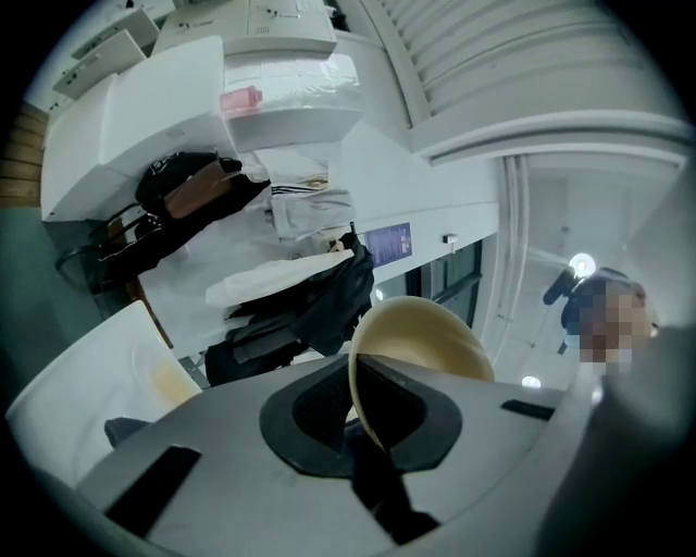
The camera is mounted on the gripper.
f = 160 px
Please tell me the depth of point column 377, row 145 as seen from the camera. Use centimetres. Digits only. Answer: 105.4
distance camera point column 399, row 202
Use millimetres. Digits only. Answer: 1252
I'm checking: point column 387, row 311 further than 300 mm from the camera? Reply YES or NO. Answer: NO
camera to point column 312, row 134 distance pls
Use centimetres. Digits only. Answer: 74.8
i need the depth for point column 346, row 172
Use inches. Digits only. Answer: 39.5
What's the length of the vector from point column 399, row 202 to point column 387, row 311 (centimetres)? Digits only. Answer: 134.1
